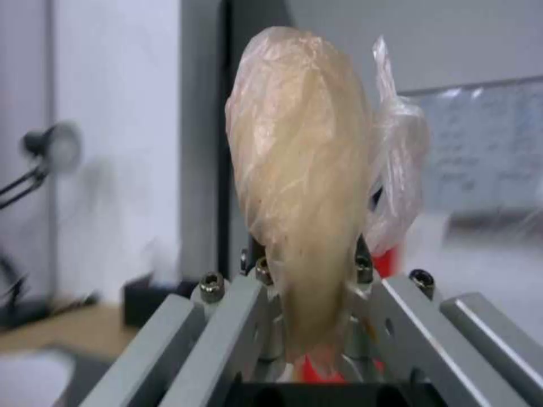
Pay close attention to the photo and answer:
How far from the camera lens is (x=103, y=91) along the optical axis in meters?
0.955

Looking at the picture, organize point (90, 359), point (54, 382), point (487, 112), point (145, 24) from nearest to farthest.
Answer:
point (54, 382) < point (90, 359) < point (145, 24) < point (487, 112)

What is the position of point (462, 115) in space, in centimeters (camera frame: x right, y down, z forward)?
(155.9, -55.8, 225.6)

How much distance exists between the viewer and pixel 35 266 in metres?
0.995

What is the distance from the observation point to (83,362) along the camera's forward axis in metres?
0.648

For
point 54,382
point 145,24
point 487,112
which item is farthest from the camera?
point 487,112

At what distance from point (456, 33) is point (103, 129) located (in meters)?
2.387

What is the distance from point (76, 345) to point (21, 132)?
707mm

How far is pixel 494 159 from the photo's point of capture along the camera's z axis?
90.48 inches

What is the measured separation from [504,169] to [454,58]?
861 millimetres

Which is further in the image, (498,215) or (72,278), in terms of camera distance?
(498,215)

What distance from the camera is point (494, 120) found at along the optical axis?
228.3 cm

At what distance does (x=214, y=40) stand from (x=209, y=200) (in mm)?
457

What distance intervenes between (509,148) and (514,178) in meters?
0.191

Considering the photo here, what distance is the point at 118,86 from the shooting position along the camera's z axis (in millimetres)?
938

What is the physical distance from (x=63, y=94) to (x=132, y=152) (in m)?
0.350

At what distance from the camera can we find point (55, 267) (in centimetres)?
103.0

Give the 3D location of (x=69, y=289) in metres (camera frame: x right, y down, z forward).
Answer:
(-0.756, 0.234, 1.016)

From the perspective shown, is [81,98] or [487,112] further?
[487,112]

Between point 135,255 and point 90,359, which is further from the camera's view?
point 135,255

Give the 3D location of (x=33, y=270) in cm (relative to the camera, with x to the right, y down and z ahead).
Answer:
(-87.1, 17.6, 99.5)

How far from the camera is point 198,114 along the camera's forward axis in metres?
0.974

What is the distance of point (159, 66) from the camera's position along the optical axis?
2.924 ft
